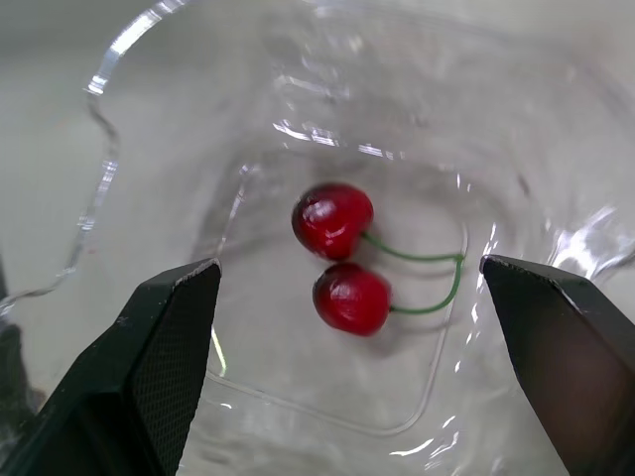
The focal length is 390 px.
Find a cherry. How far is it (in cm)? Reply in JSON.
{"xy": [331, 215], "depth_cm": 15.0}
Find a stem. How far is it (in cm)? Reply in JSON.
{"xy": [459, 258], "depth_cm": 16.0}
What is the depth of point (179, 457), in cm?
6.9
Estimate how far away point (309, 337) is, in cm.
16.1
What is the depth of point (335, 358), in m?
0.16
